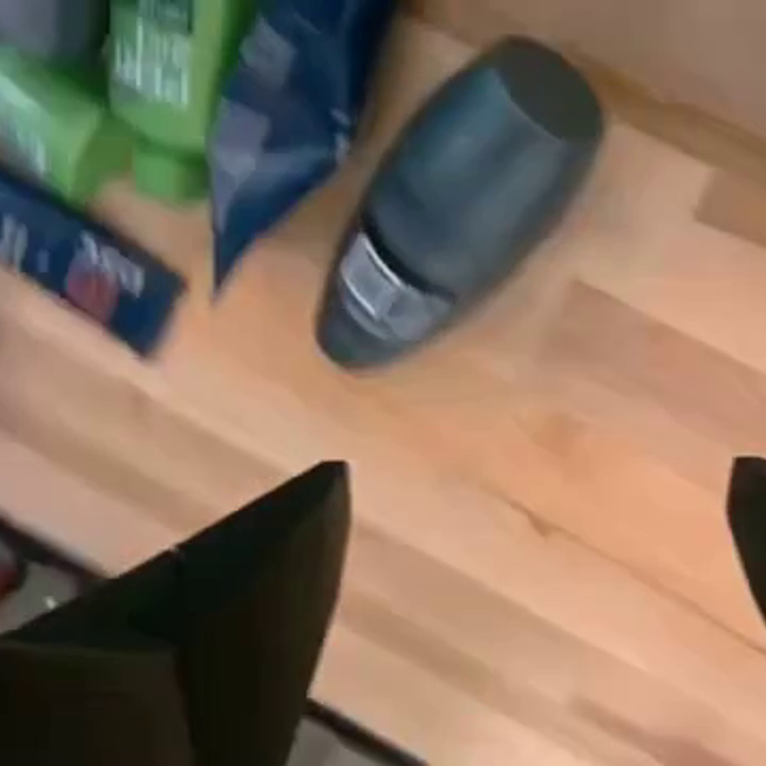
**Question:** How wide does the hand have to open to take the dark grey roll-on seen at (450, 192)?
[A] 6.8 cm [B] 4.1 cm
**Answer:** B

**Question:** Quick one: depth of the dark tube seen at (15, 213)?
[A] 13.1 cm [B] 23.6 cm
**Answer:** B

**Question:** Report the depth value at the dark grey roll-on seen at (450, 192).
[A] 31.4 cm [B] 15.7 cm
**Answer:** B

